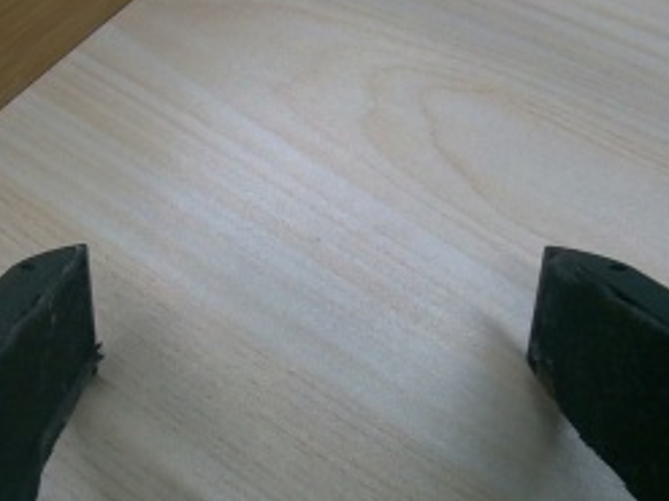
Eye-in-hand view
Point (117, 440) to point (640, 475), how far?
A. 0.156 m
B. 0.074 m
B
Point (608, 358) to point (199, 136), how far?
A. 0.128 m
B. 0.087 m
B
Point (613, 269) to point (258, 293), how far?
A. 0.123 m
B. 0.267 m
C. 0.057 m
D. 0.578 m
C
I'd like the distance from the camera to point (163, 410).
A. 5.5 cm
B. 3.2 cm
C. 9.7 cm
C
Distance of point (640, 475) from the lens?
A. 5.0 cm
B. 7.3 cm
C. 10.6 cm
B
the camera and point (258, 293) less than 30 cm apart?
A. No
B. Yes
B
